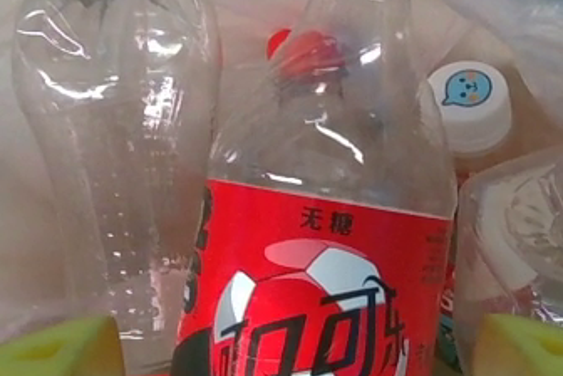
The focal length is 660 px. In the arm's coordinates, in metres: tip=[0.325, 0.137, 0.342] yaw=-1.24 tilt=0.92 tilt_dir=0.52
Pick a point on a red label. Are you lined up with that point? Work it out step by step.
Red label: pixel (305, 358)
Where the gripper would land if lowered straight down: (362, 371)
Error right in the image ≈ -0.012 m
Error up in the image ≈ 0.003 m
Image right, in the arm's axes = (cos(yaw), sin(yaw)) = (cos(-1.24), sin(-1.24)) = (0.325, -0.946)
Image up, in the arm's axes = (-sin(yaw), cos(yaw)) = (0.946, 0.325)
Move = error right × image right + error up × image up = -0.012 × (0.325, -0.946) + 0.003 × (0.946, 0.325) = (-0.001, 0.012) m
Goal = tip + move = (0.325, 0.137) + (-0.001, 0.012) = (0.324, 0.149) m
Distance to move = √((-0.001)² + 0.012²) = 0.012 m
Lined up (within 0.02 m)? 0.012 < 0.02, so yes
